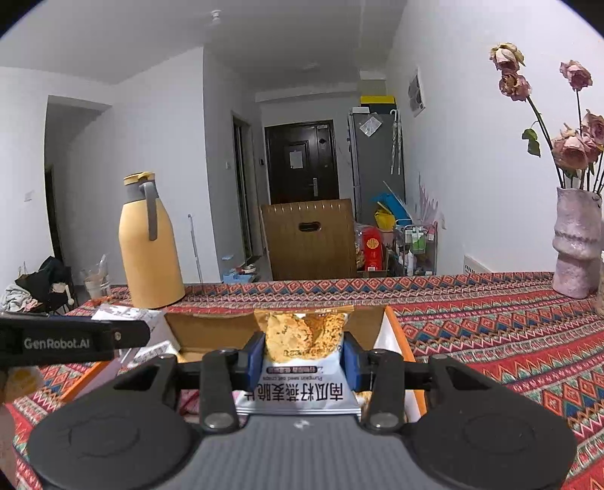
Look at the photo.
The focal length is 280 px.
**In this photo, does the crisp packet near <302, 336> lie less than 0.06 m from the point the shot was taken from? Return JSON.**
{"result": false}

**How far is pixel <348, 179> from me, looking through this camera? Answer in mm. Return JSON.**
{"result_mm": 4542}

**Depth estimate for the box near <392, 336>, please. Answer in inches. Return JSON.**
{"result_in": 11.6}

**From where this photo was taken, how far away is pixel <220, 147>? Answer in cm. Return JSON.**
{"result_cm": 286.6}

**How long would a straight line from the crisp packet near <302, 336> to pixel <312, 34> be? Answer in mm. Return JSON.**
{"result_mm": 3326}

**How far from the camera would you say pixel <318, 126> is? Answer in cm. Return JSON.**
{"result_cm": 430.0}

